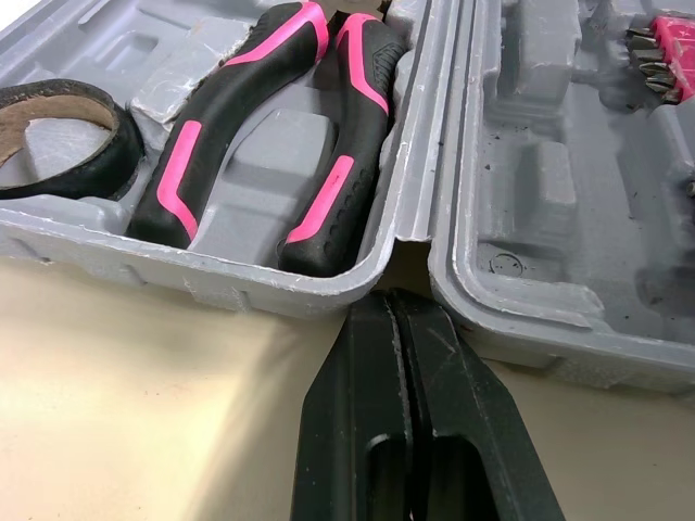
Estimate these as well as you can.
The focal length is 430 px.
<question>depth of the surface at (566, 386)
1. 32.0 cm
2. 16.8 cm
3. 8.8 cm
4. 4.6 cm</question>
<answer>3. 8.8 cm</answer>
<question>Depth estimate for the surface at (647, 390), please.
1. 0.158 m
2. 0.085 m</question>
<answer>2. 0.085 m</answer>
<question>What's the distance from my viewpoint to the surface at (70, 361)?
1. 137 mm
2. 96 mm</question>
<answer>2. 96 mm</answer>
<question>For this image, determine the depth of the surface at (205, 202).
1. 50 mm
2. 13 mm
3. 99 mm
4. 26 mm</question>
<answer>3. 99 mm</answer>
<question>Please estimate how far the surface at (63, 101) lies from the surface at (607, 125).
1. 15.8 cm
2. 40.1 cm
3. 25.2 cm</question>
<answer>1. 15.8 cm</answer>
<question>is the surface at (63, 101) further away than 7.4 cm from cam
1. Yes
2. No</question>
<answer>1. Yes</answer>
